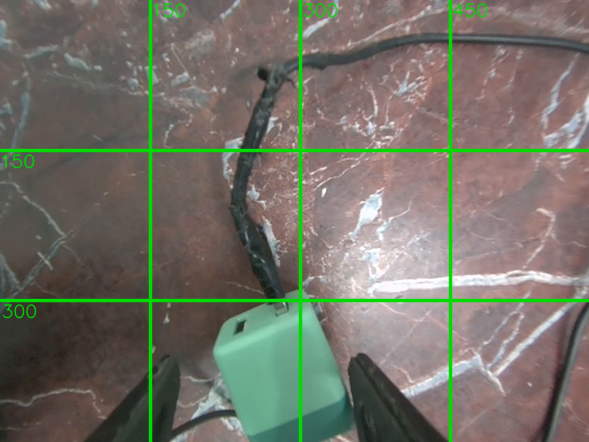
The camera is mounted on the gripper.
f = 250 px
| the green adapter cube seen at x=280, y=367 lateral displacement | Right 0.2 inches |
